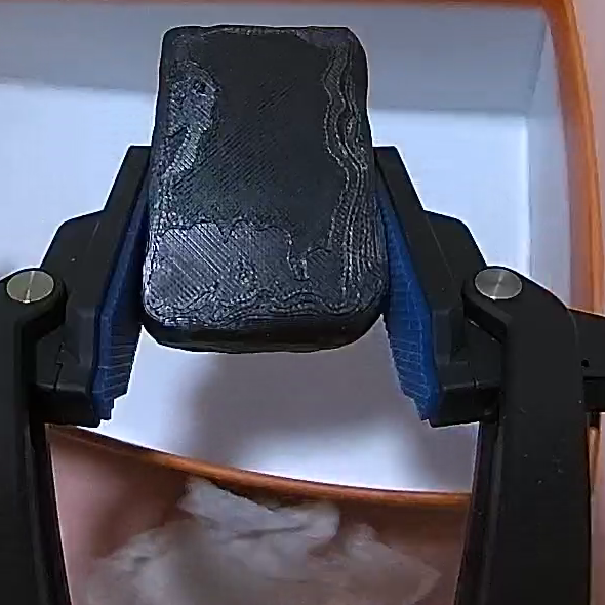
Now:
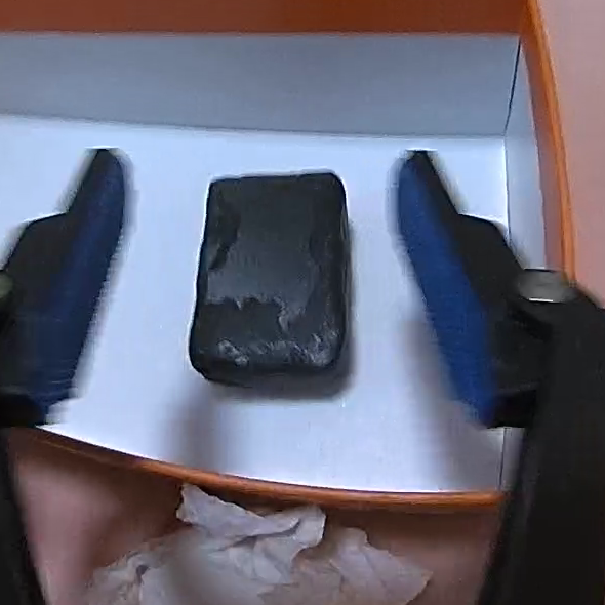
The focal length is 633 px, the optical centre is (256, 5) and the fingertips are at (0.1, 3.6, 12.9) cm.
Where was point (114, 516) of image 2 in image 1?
[112, 505]
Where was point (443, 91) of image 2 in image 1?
[465, 65]
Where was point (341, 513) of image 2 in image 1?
[353, 509]
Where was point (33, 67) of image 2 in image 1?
[45, 37]
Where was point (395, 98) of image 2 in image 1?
[416, 71]
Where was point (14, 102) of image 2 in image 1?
[24, 70]
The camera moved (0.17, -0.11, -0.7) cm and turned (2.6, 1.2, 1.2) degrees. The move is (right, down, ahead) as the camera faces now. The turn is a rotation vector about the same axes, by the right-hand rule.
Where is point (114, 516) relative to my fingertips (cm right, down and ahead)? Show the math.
Match in image 1: (112, 505)
Lens distortion: too large to triangulate
Depth ≈ 12.3 cm
Right of the camera ≈ -3.8 cm
Down from the camera ≈ 13.5 cm
From the fingertips = (right, down, depth) - fingertips = (-3.8, 13.5, 12.3) - (0.1, 3.6, 12.9) = (-3.9, 9.9, -0.6) cm
Would the fingertips close on that exact spot? no
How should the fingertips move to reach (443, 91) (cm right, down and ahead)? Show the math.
Match in image 1: (465, 65)
Lens distortion: too large to triangulate
Depth ≈ 18.5 cm
Right of the camera ≈ 5.7 cm
Down from the camera ≈ 2.6 cm
From the fingertips = (right, down, depth) - fingertips = (5.7, 2.6, 18.5) - (0.1, 3.6, 12.9) = (5.6, -1.0, 5.6) cm
Would the fingertips close on that exact spot? no
